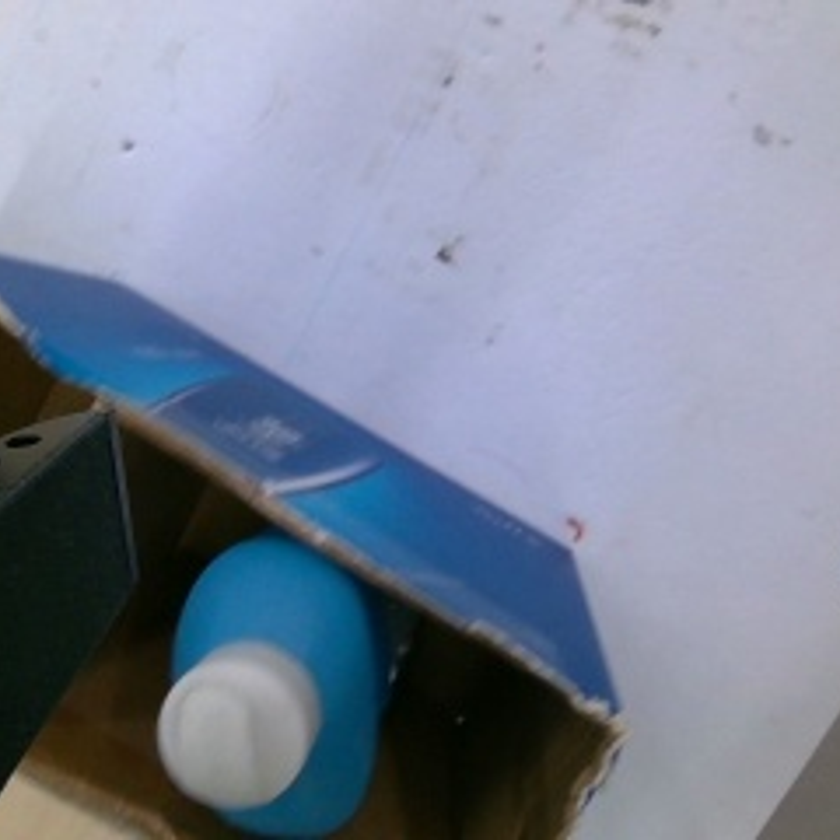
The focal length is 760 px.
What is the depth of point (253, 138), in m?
0.343
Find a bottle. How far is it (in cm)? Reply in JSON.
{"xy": [267, 684], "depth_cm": 16.2}
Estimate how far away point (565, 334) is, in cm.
33.9
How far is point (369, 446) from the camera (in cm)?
31.6
